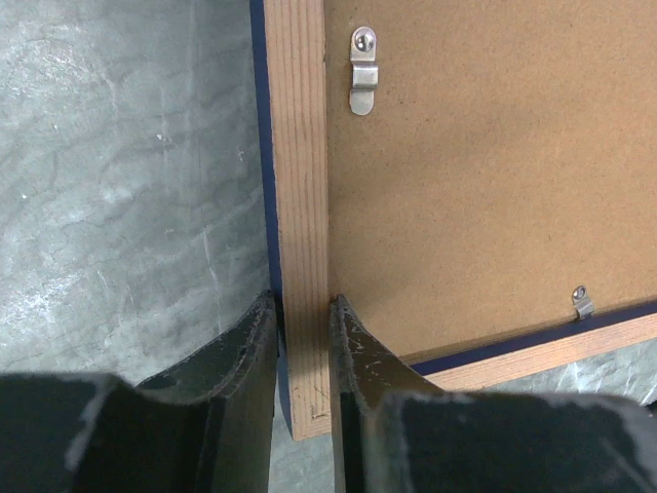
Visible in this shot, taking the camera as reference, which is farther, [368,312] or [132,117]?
[368,312]

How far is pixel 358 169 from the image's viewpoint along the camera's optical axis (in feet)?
0.45

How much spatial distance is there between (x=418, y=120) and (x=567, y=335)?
0.12 m

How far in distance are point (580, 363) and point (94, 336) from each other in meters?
0.22

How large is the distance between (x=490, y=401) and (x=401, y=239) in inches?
4.76

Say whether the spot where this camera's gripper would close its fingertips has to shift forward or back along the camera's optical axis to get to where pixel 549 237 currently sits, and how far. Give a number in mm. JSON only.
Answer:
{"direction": "forward", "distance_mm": 24}

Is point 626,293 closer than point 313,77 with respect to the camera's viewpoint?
No

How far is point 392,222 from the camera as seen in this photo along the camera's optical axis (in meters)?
0.15

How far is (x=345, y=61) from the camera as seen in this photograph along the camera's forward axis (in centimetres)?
12.5

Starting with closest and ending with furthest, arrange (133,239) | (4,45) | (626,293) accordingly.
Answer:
(4,45)
(133,239)
(626,293)

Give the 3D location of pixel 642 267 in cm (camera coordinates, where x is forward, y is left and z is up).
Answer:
(19.9, -14.1, -0.9)

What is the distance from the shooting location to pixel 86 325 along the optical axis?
0.13m

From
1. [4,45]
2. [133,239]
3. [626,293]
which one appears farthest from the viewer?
[626,293]

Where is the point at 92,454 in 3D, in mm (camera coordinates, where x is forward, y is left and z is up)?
(32, 17, -15)

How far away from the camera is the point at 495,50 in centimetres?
13.7

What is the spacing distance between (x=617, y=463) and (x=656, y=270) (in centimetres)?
21.6

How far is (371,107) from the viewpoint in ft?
0.43

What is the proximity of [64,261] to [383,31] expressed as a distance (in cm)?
11.2

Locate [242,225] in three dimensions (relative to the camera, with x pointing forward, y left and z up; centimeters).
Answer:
(13.9, 2.7, 0.7)

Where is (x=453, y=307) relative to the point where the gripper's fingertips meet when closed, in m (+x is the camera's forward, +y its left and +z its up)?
(0.023, -0.056, -0.005)

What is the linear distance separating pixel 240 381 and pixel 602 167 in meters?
0.16

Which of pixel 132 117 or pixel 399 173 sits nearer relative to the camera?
pixel 132 117

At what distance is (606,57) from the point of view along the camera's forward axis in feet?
0.49

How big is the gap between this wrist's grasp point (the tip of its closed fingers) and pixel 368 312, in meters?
0.03

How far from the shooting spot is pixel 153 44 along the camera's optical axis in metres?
0.11

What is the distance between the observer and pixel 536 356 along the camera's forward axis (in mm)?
189

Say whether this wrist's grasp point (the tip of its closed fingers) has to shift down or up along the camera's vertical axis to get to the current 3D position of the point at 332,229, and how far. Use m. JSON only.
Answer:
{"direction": "up", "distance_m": 0.024}
